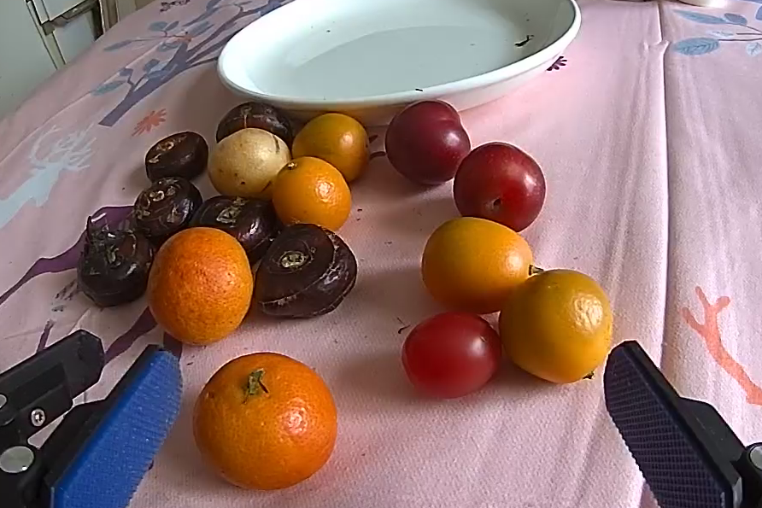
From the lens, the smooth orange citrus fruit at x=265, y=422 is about 5.3 inches away.
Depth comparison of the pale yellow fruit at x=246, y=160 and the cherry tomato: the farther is the pale yellow fruit.
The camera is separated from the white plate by 15.6 inches.
